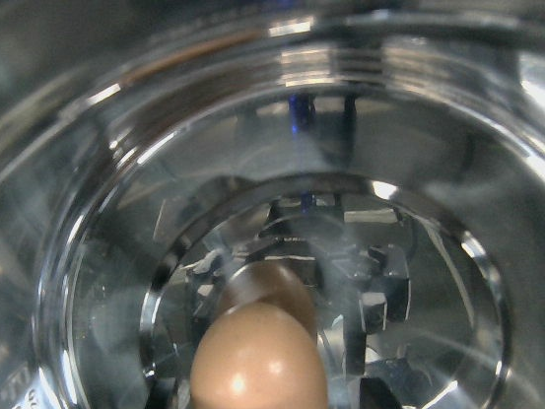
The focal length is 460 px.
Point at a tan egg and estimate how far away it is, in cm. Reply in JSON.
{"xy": [257, 388], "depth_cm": 12.2}
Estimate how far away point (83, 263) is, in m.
0.16
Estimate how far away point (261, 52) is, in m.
0.14
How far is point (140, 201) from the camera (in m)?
0.16
